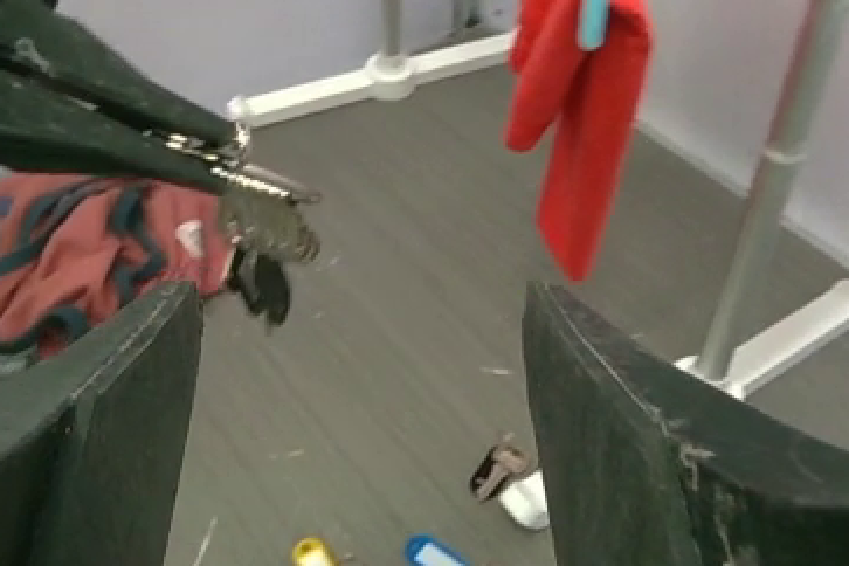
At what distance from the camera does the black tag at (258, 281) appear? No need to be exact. 31 cm
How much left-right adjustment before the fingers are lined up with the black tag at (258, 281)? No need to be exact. left 4 cm
